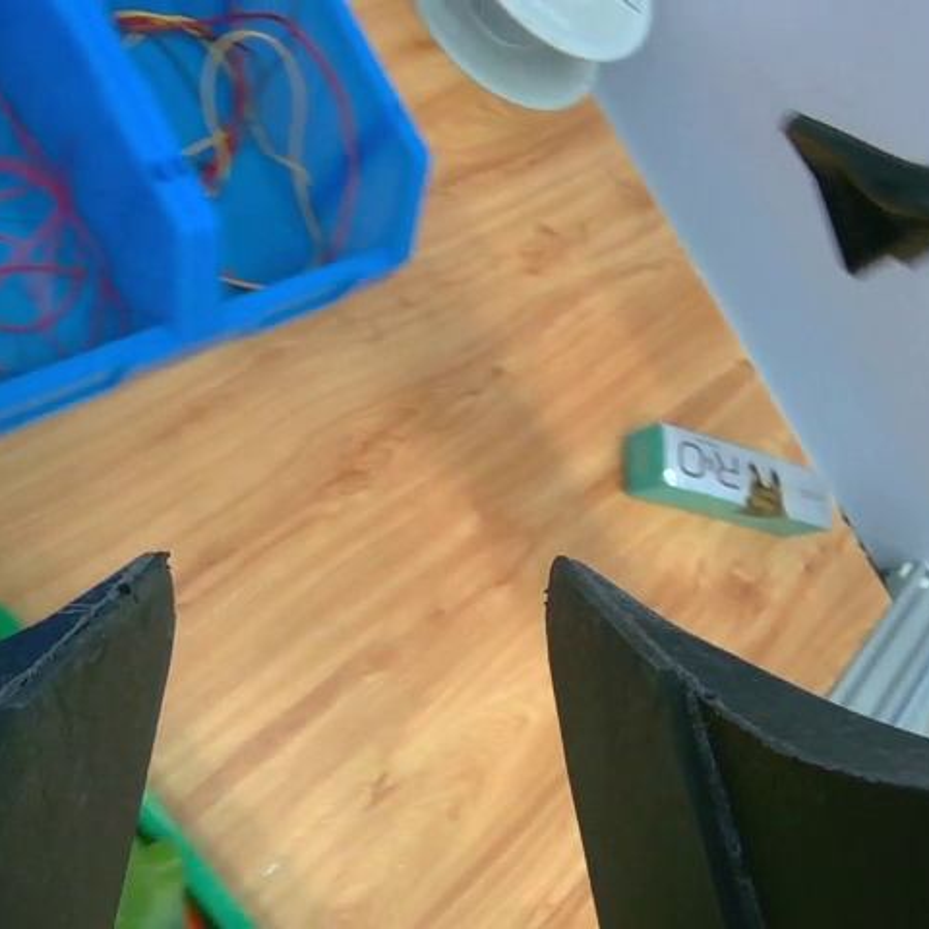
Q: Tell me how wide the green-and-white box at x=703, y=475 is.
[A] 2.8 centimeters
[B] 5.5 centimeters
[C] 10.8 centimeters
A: B
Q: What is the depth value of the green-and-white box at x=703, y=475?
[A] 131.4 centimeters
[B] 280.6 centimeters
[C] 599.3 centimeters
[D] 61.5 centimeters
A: D
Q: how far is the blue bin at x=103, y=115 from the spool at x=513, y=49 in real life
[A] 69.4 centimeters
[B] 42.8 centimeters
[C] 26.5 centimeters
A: B
